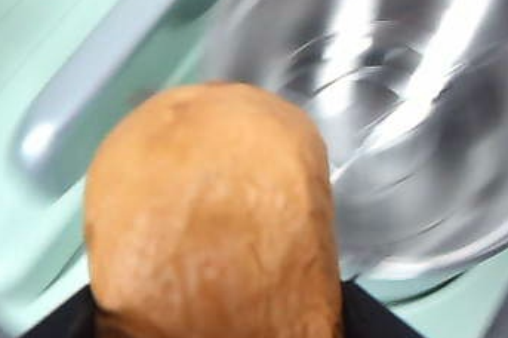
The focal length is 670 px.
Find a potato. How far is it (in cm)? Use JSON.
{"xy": [218, 283], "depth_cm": 10.7}
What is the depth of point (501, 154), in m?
0.286
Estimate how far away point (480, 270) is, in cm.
32.3
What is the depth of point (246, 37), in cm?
28.5
